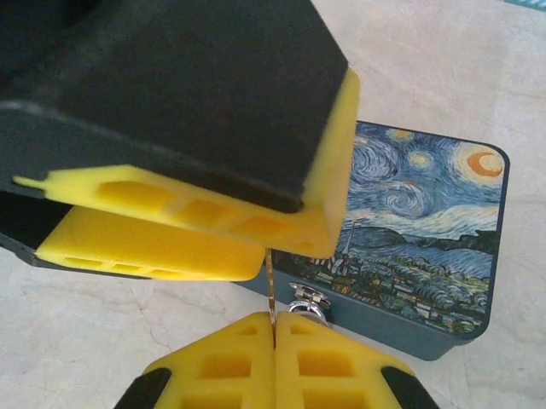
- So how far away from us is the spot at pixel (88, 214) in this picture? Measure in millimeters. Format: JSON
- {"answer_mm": 89}
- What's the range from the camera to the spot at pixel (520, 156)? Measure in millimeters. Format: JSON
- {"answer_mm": 291}
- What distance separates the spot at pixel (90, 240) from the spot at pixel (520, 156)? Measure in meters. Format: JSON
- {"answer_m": 0.340}
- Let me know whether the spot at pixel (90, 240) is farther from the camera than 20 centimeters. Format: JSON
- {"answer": false}
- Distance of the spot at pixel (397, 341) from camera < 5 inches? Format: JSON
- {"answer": false}
